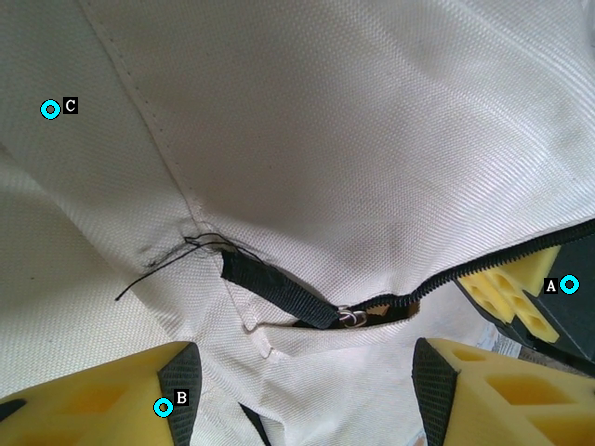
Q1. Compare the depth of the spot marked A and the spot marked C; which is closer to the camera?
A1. the spot marked C

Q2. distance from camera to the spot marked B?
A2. approx. 7.1cm

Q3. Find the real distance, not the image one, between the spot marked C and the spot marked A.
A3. approx. 17.0cm

